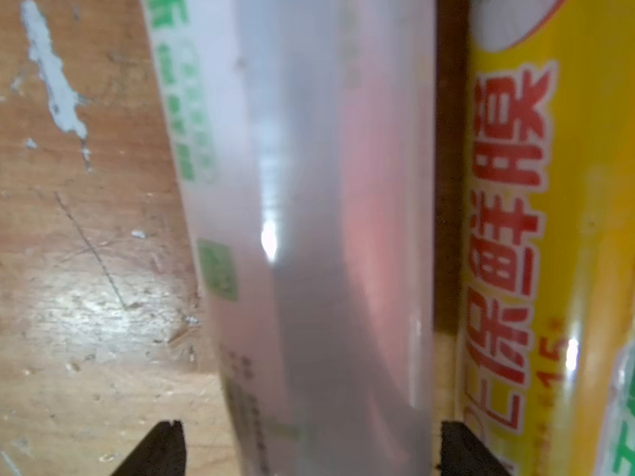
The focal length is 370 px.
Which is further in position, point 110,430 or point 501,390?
point 110,430

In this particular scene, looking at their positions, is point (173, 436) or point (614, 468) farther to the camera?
point (614, 468)

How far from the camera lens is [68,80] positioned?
0.088 m

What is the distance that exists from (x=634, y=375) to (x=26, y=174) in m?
0.166

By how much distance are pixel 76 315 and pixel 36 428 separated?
40mm

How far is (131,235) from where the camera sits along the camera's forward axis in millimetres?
100

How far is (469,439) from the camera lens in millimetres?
85

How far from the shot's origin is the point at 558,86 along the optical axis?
0.064 metres

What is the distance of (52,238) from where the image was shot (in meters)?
0.098

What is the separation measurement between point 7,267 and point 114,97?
0.172ft

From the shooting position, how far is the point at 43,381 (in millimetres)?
110

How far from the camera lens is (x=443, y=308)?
11.8cm

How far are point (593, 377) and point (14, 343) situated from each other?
148mm

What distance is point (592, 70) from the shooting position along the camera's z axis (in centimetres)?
6.2

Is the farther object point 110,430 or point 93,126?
point 110,430

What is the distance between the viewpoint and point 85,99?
0.089 metres

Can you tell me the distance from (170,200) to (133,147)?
15mm

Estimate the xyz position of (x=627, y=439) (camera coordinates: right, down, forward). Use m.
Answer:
(0.089, 0.054, 0.106)

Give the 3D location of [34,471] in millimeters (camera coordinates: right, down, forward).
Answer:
(-91, 70, 120)

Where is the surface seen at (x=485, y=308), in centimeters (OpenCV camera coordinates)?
(3.8, 1.5, 8.3)

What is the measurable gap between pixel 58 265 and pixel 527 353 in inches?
4.67
